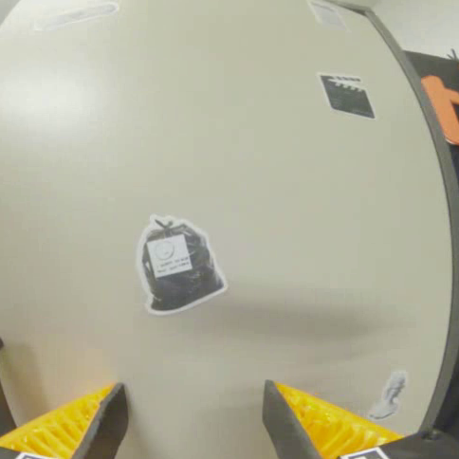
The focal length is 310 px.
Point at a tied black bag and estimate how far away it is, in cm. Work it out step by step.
Location: (182, 275)
Edges: (142, 268), (213, 255)
Size in pixels = sqrt((213 - 142)^2 + (268 - 255)^2) = 72 px
Physical size: about 3.4 cm
Depth = focal length * physical size / size in pixels = 310 * 3.4 / 72 = 14.6 cm
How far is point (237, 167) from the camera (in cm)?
15.2
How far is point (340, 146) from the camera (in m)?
0.16
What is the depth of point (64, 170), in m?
0.14
